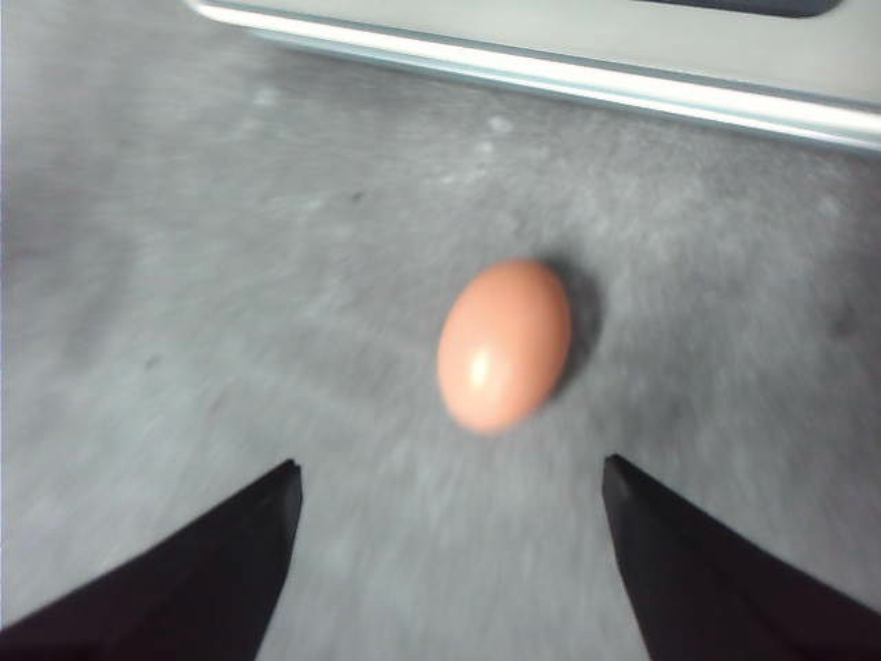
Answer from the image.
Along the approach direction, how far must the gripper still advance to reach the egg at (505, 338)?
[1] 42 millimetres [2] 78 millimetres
[2]
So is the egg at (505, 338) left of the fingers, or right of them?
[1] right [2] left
[1]
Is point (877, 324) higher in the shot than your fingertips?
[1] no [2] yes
[2]
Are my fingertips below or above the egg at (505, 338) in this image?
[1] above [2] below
[2]
